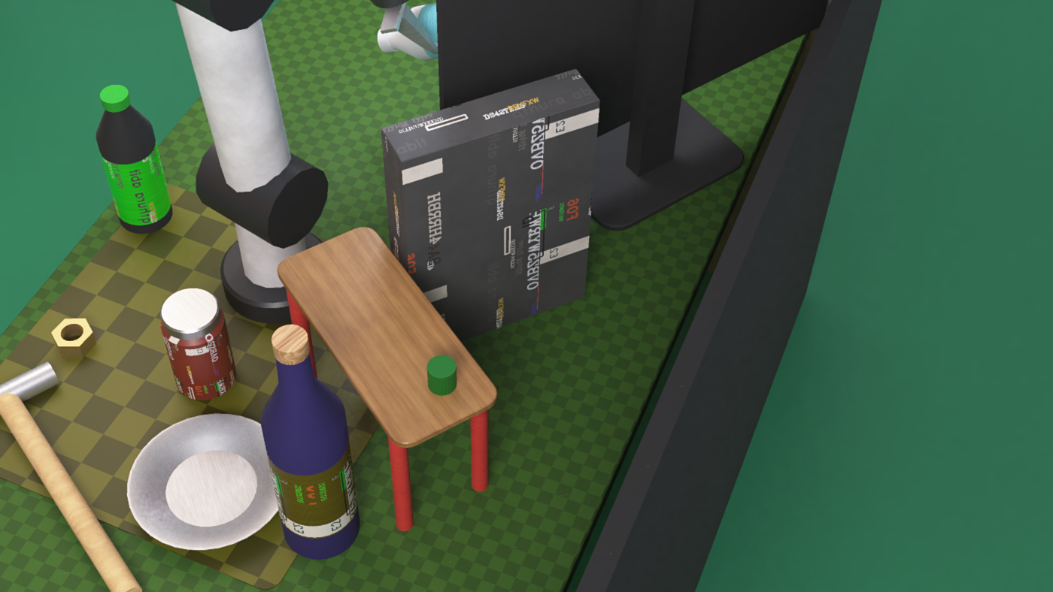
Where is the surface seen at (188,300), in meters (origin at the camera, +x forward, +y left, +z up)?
(1.468, 0.345, -0.005)

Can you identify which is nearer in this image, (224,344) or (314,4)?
(224,344)

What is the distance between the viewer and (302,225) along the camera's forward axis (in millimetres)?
1525

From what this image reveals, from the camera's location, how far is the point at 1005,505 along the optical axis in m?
2.182

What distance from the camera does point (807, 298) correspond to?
2.440 metres

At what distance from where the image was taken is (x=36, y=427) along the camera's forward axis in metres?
1.482

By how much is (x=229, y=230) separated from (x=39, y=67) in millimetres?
1292

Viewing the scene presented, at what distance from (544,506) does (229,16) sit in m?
0.572

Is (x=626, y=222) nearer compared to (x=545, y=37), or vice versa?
(x=545, y=37)

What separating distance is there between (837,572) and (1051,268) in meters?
0.752

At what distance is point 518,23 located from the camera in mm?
1475

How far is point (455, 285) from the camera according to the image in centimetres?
151.5

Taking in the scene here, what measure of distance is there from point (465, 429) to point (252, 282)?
0.296m

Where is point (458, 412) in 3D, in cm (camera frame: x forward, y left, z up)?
(131.7, 6.2, -10.7)

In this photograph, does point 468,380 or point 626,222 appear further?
point 626,222

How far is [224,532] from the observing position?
1417mm

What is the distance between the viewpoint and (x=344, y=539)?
4.605ft
